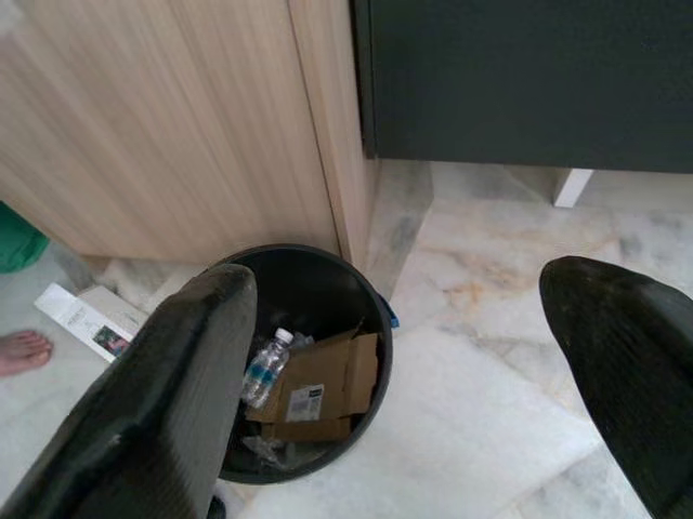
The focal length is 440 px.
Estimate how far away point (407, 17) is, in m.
0.498
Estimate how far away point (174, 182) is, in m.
0.595
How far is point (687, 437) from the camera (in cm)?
6.1
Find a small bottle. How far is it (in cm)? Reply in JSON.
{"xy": [263, 372], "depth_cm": 71.5}
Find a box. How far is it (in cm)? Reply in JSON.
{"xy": [326, 383], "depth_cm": 61.4}
